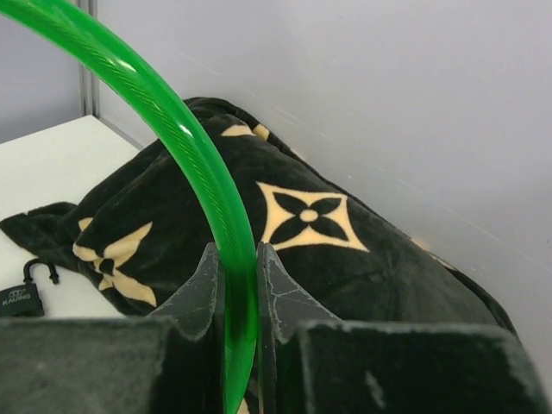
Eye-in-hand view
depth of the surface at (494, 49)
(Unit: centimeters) around 42.9 centimeters
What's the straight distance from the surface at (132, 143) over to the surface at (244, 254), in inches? around 30.8 inches
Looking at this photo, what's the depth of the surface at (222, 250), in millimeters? around 112 millimeters
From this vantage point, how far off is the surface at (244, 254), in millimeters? around 113 millimeters
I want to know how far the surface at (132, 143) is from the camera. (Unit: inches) around 32.0 inches
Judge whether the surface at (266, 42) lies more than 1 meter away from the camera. no
